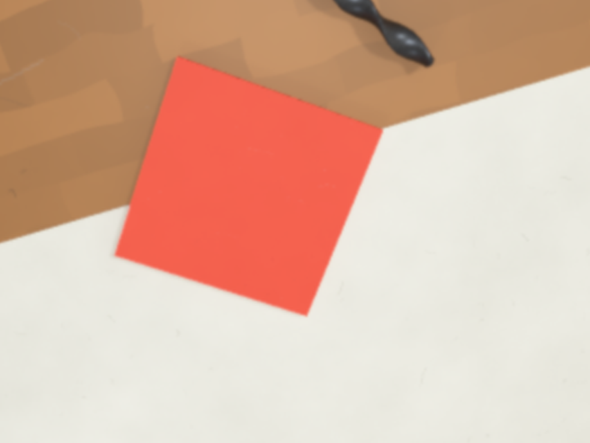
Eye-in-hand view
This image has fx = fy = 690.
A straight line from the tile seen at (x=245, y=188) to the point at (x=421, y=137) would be 2.9 inches long.
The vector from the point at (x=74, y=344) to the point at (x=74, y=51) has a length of 4.9 inches.
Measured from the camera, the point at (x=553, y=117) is 11.2 inches away.
